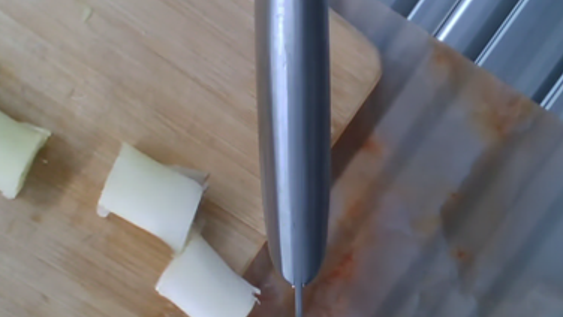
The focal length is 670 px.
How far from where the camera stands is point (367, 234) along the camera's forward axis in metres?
0.32

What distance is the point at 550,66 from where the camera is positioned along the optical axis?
0.32m

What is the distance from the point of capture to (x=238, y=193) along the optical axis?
11.69 inches

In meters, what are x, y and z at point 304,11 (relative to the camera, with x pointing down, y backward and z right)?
(-0.030, -0.137, 0.005)

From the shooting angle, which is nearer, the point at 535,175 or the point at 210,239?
the point at 210,239

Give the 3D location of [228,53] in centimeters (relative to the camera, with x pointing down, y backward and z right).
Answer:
(-4.5, -28.8, -2.2)

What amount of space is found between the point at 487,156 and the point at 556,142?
0.04 metres

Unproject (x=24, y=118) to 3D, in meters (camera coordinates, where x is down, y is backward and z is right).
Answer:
(-0.016, -0.286, -0.106)

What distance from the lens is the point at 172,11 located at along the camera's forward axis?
0.932 feet

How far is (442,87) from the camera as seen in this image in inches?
12.44

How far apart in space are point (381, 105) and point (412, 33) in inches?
1.42

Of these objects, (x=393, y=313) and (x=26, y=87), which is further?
(x=393, y=313)

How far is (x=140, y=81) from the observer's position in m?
0.29

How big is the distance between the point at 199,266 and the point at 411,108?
0.399 feet

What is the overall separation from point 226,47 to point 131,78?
0.138ft

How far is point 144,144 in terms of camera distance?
291 millimetres

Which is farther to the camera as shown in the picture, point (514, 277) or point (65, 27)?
point (514, 277)

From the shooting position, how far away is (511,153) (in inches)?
12.71

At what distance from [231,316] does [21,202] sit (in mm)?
100

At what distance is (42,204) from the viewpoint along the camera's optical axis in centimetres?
29.0

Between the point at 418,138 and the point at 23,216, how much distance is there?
0.18 metres
